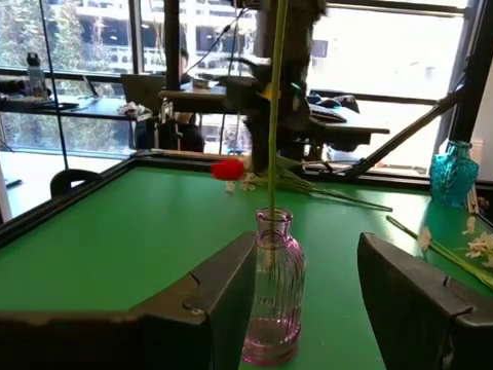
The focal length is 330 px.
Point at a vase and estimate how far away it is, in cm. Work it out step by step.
Pixel: (455, 169)
Endpoints: (447, 204), (460, 141)
Size in the image = sqrt((460 - 447)**2 + (204 - 141)**2) = 64 px
Actual size ~ 13.2 cm
Depth = focal length * actual size / size in the image = 330 * 13.2 / 64 = 68.1 cm
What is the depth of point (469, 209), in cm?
67.7
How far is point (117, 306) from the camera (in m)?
0.337
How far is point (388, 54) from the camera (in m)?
2.917
